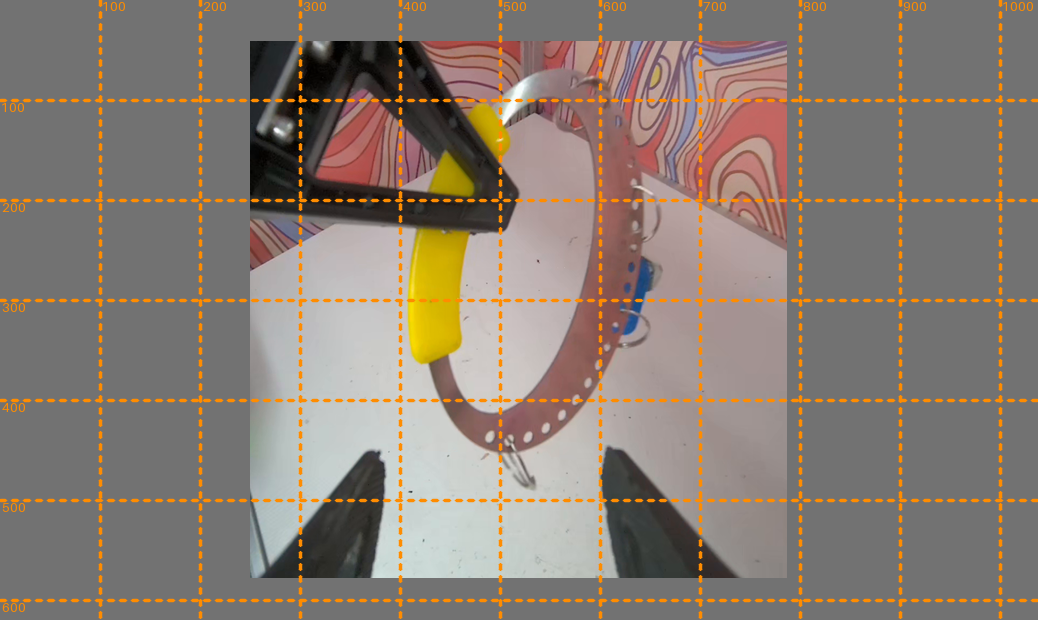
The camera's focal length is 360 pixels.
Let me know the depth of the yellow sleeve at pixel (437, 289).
4.6 inches.

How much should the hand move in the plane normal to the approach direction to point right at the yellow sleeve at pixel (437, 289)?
Left 0.6 inches, up 1.1 inches.

